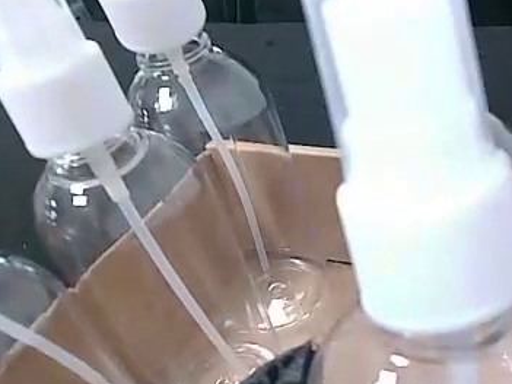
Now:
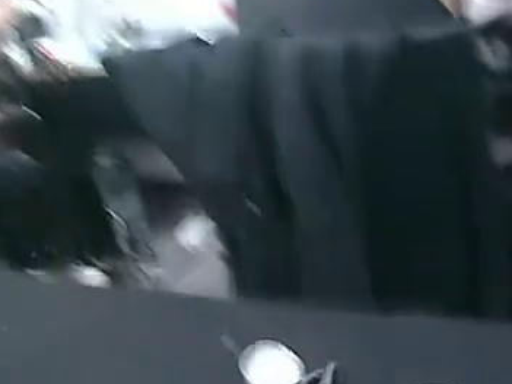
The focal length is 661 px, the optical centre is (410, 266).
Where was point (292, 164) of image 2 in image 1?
out of view
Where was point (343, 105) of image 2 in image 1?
out of view
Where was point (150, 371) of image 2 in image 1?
hidden
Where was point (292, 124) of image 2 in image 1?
out of view
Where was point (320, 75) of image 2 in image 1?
out of view
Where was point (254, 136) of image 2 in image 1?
out of view
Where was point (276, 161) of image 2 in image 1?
out of view
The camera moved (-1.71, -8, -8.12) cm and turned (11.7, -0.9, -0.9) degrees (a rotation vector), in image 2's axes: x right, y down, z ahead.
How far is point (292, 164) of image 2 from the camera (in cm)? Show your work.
Match in image 1: out of view, so can't triangulate
Estimated depth ~ 62.4 cm
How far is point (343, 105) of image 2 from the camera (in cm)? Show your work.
Match in image 1: out of view, so can't triangulate
Estimated depth ~ 59.3 cm
